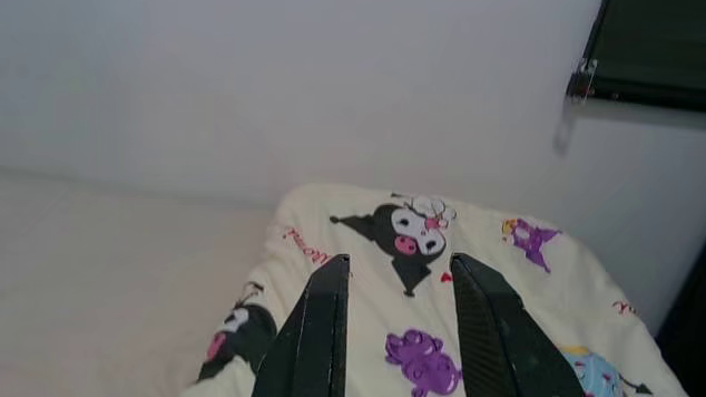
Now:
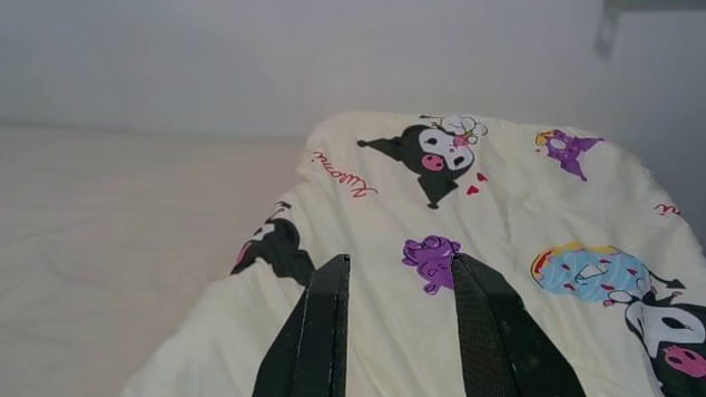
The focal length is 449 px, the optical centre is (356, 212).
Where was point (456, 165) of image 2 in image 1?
[428, 249]
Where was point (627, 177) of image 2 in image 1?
[585, 272]
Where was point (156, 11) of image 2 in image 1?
[122, 61]
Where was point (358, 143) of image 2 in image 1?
[330, 219]
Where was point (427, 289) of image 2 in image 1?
[414, 394]
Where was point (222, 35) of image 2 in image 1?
[192, 93]
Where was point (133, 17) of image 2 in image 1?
[94, 63]
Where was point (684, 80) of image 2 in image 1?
[628, 183]
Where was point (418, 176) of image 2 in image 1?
[391, 259]
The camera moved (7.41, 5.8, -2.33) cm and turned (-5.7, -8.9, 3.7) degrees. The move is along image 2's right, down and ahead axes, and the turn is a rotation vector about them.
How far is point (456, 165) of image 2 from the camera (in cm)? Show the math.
In image 1: (428, 249)
Lens distortion: small
Without the rotation = (428, 249) rotated by (5.7, 8.9, -3.7) degrees = (503, 198)
Shift in x = 503 - 456 = 47 px
Pixels from centre = 503 - 356 = 147 px
Depth = (focal length * move right - pixels from centre * move ahead) / shift = (449 * 7.41 - 147 * (-2.33)) / 47 = (3327.09 - (-342.51)) / 47 = 3669.6 / 47 = 78.1 cm
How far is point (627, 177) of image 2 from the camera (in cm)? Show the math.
In image 1: (585, 272)
Lens distortion: small
Without the rotation = (585, 272) rotated by (5.7, 8.9, -3.7) degrees = (682, 212)
Shift in x = 682 - 627 = 55 px
Pixels from centre = 682 - 356 = 326 px
Depth = (focal length * move right - pixels from centre * move ahead) / shift = (449 * 7.41 - 326 * (-2.33)) / 55 = (3327.09 - (-759.58)) / 55 = 4086.67 / 55 = 74.3 cm
